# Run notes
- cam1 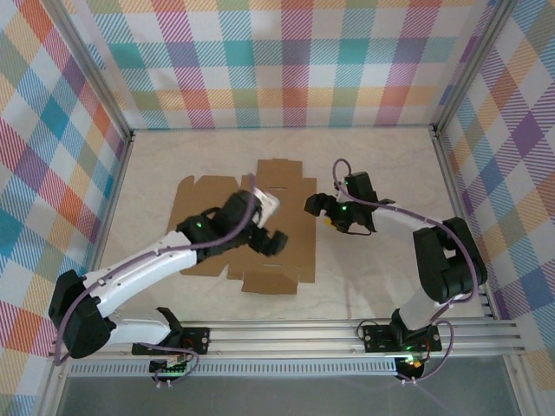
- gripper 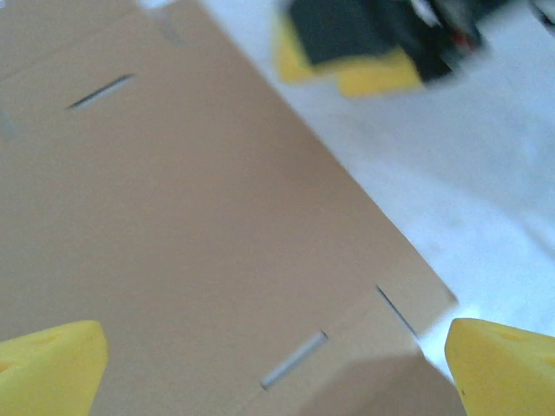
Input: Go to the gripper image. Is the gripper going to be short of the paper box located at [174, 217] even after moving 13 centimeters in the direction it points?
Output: yes
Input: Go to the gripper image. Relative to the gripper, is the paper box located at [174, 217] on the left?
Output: yes
